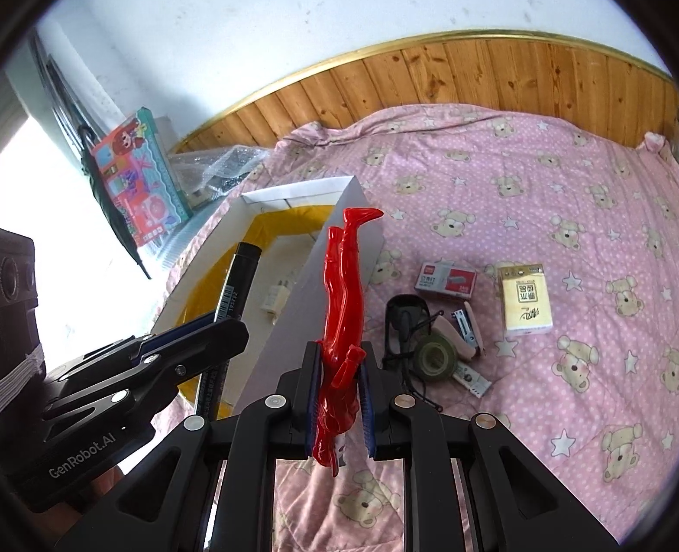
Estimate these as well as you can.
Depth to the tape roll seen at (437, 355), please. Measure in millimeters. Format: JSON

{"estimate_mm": 248}

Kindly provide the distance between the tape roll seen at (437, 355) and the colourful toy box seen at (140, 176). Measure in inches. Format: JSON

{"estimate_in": 41.1}

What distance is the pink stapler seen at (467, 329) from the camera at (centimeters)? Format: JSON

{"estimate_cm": 24.9}

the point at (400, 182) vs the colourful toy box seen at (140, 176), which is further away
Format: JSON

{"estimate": "colourful toy box seen at (140, 176)"}

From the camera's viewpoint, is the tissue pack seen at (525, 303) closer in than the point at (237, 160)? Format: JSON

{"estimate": true}

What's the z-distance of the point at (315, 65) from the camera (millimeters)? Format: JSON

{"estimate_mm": 494}

